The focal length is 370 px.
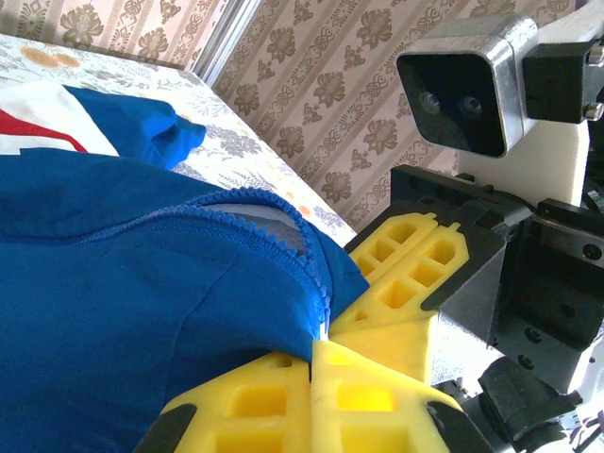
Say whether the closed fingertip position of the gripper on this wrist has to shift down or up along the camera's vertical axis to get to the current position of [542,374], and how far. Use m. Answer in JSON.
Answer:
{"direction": "down", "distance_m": 0.024}

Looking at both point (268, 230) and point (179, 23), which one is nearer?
point (268, 230)

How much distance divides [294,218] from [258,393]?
0.168ft

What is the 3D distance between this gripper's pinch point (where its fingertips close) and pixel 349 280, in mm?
41

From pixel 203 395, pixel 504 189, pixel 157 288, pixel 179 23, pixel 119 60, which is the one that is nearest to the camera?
pixel 203 395

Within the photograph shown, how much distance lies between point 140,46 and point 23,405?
733mm

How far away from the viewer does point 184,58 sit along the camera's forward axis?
2.546 ft

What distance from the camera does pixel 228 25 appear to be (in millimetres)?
761

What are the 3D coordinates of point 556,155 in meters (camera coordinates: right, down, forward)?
(0.092, -0.026, 0.134)

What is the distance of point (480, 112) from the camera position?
121 millimetres

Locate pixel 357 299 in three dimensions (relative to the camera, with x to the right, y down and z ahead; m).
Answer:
(0.018, 0.026, 0.130)

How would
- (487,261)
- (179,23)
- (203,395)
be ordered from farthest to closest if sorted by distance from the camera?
(179,23), (487,261), (203,395)

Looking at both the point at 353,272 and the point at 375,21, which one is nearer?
the point at 353,272

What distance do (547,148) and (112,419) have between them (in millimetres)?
161

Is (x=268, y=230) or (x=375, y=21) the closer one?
(x=268, y=230)

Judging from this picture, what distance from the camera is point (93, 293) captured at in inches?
3.73

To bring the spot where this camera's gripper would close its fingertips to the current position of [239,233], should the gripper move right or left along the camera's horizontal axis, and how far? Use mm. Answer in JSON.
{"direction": "left", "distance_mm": 19}

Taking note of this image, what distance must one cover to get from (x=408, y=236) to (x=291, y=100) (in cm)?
68.2

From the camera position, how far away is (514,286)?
0.148 m

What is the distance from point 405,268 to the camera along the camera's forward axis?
131 millimetres

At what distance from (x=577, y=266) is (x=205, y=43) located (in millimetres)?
835

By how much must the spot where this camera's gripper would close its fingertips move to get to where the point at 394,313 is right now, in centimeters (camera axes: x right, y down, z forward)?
(2.8, -0.6, 2.6)

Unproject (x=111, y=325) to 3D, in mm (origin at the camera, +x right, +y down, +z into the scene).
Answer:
(-46, 23, 87)

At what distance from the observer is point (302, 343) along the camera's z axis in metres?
0.080

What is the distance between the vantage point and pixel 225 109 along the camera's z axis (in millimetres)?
745

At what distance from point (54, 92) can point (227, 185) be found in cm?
23.5

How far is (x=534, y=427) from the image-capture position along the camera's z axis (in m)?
0.356
